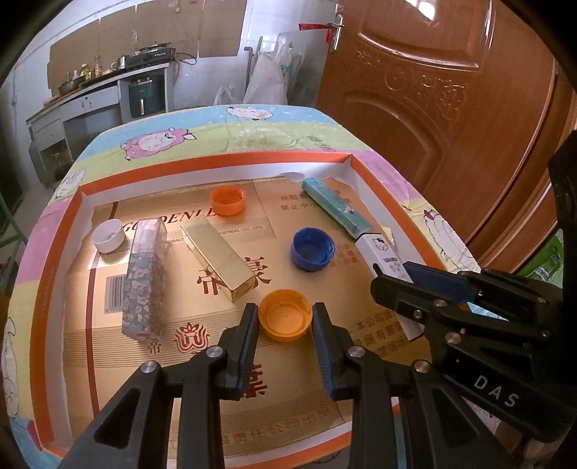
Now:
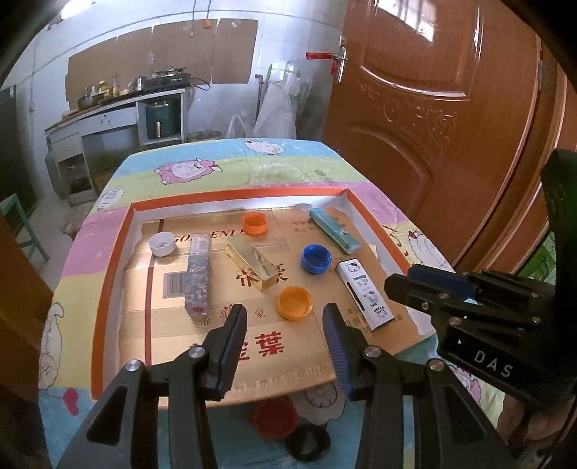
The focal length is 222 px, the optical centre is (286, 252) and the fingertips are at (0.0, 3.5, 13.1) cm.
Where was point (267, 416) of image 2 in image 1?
out of view
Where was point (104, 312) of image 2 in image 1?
[40, 333]
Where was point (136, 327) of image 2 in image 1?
[77, 353]
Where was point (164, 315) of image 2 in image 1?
[106, 338]
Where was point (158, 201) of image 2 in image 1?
[110, 180]
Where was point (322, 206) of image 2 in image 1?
[318, 176]
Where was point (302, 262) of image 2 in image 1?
[291, 254]
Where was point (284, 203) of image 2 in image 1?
[269, 173]
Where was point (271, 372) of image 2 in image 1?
[248, 422]
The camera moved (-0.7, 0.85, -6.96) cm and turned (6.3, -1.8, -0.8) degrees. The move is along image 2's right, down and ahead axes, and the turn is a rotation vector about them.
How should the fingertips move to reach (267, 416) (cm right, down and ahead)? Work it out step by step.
Same point in image 1: out of view, so can't triangulate
Depth ≈ 12.0 cm
Right of the camera ≈ -1.3 cm
Down from the camera ≈ 11.2 cm
From the fingertips = (right, down, depth) - fingertips = (-1.3, 11.2, 12.0) - (0.0, 3.5, 13.1) = (-1.3, 7.7, -1.1) cm
If I closed now, would that point be between the fingertips? no
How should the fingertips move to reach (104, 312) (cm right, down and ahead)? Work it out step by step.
Same point in image 1: (40, 333)
Lens distortion: too large to triangulate
Depth ≈ 13.2 cm
Right of the camera ≈ -15.1 cm
Down from the camera ≈ 5.0 cm
From the fingertips = (right, down, depth) - fingertips = (-15.1, 5.0, 13.2) - (0.0, 3.5, 13.1) = (-15.1, 1.5, 0.1) cm
If I closed now, would that point be between the fingertips? no
